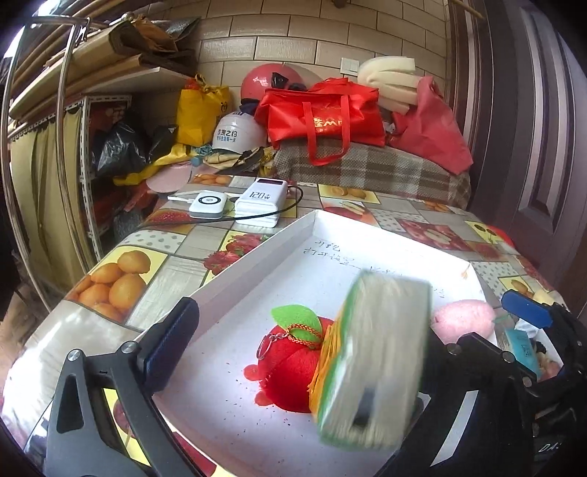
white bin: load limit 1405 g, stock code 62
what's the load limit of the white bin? 1405 g
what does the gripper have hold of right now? it seems to be holding a blurry, pale packet with yellow and green edges.
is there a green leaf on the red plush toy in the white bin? yes, there is
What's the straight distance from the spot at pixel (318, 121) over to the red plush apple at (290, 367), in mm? 653
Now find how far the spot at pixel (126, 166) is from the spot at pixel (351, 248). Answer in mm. 837
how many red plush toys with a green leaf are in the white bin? there is one red plush toy with a green leaf.
